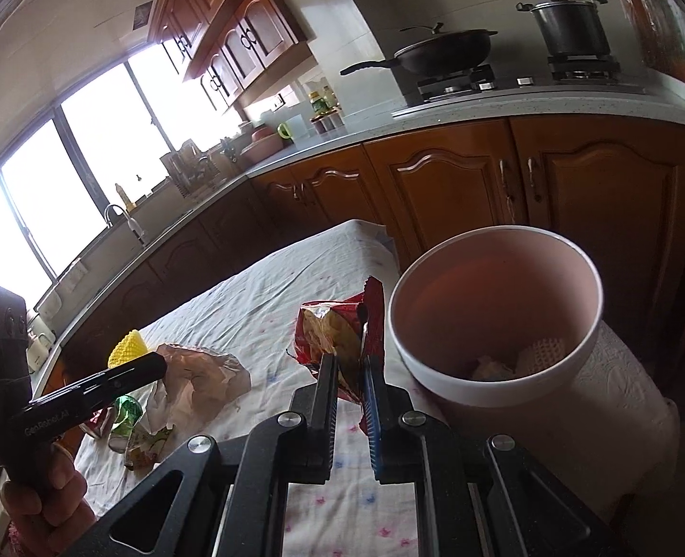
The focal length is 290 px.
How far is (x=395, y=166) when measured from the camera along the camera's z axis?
2.579 feet

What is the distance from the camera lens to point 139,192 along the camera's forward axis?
158.0cm

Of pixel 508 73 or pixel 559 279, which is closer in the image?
pixel 559 279

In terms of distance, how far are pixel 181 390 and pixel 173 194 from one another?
181.0 cm

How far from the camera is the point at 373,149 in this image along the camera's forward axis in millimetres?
795

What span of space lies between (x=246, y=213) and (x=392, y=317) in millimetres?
1424

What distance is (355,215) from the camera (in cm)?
108.0

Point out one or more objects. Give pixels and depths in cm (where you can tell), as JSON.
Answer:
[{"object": "pink bin", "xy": [499, 379]}, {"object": "red chip bag", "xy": [336, 331], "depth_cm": 12.0}]

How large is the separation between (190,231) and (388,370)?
142.1 centimetres

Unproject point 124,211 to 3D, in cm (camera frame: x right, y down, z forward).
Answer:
(-133.4, -42.0, 140.4)

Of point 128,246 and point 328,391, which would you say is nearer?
point 328,391

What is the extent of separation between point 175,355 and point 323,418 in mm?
137

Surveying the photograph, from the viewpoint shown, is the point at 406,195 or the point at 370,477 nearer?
the point at 370,477

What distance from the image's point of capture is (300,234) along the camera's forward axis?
1477 mm

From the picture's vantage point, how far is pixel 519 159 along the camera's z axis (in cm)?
51.9

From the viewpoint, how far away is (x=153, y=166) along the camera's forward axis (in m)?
1.63

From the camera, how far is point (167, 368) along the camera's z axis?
0.536 feet

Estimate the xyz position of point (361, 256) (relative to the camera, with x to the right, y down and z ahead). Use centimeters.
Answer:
(2.5, -3.0, 40.1)
